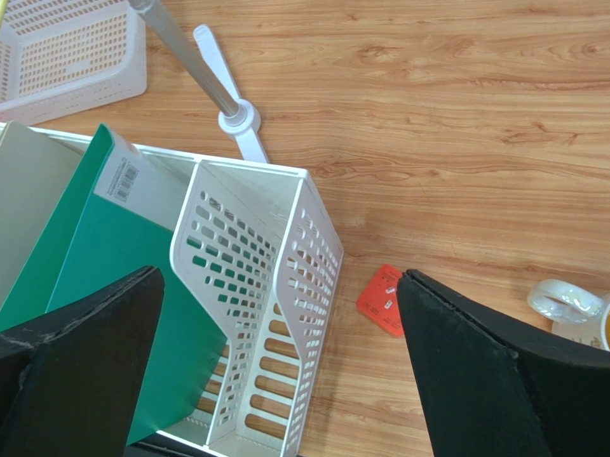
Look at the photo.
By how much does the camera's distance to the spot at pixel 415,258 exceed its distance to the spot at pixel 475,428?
433 millimetres
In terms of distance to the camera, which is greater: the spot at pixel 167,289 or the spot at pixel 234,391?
the spot at pixel 234,391
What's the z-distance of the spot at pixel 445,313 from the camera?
105 millimetres
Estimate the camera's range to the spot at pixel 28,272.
248 millimetres
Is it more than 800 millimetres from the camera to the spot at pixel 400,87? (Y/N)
N
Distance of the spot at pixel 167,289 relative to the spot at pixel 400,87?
426 millimetres
